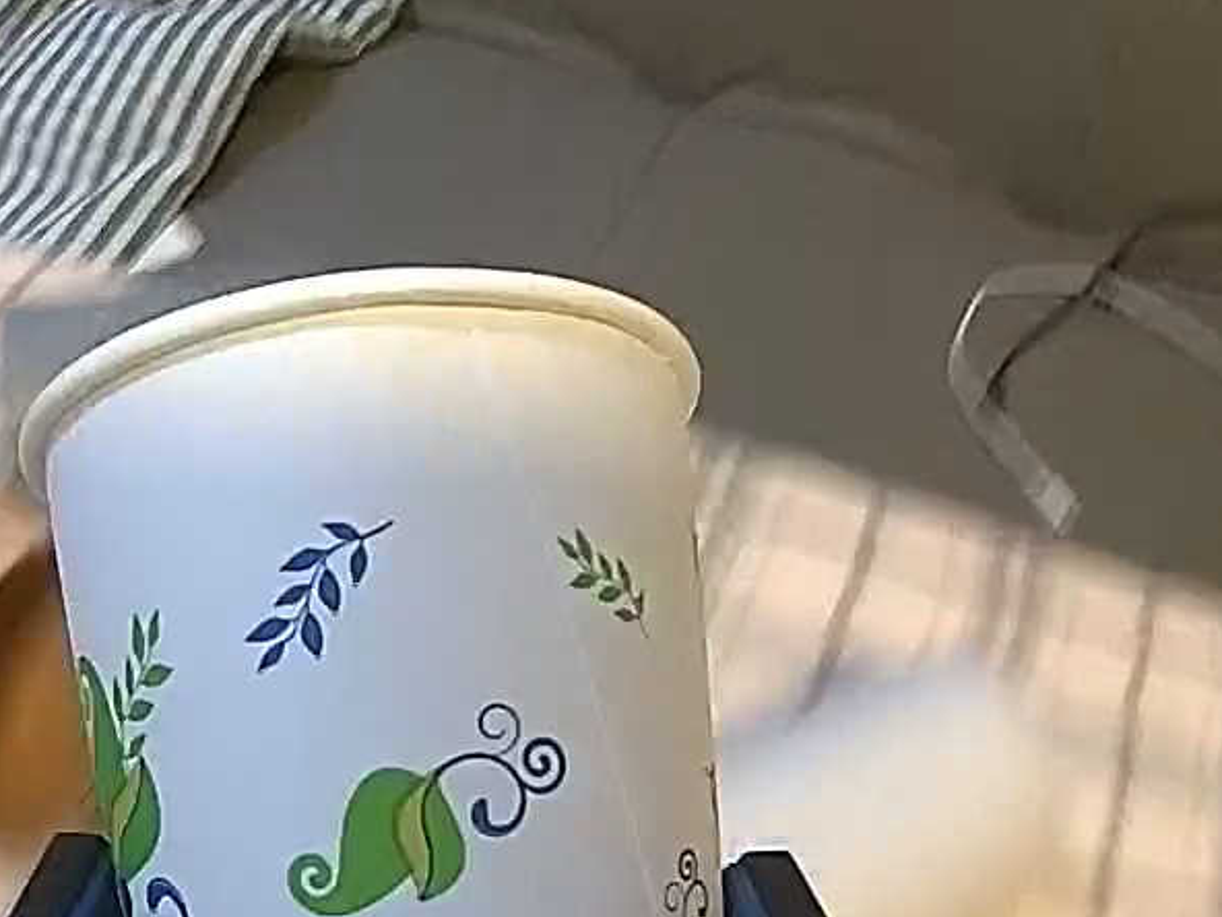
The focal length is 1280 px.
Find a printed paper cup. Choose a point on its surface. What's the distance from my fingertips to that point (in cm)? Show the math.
Where the fingertips would meet: at (435, 891), depth ≈ 12.9 cm
Printed paper cup: at (374, 525), depth ≈ 9.4 cm
Ahead = object depth - fingertip depth = 9.4 - 12.9 = -3.5 cm
Right of the fingertips ≈ -0.5 cm
Down from the fingertips ≈ -3.8 cm
Total distance = √(ahead² + right² + down²) = √((-3.5)² + (-0.5)² + (-3.8)²) = 5.2 cm
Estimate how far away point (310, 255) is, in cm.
76.5
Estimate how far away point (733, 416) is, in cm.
69.8
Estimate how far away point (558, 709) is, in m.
0.095
